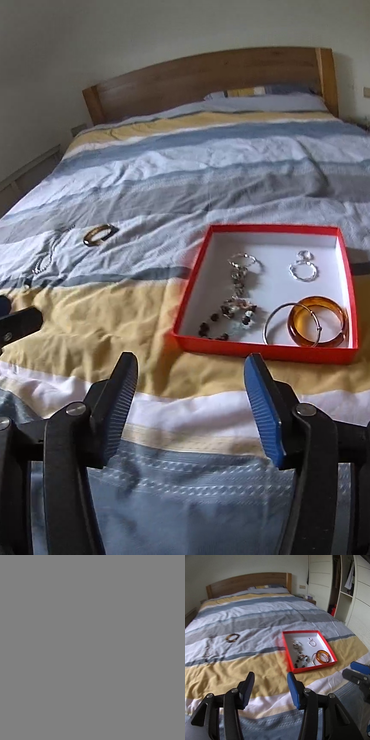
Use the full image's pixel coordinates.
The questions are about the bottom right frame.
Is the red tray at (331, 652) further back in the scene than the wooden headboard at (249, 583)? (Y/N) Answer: N.
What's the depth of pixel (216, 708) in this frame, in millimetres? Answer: 50 mm.
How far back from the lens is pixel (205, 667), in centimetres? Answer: 27.4 cm.
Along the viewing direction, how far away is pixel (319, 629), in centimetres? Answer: 50.8 cm.
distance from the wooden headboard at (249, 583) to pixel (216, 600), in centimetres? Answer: 73.5 cm.
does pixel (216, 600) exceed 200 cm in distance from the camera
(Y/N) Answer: N.
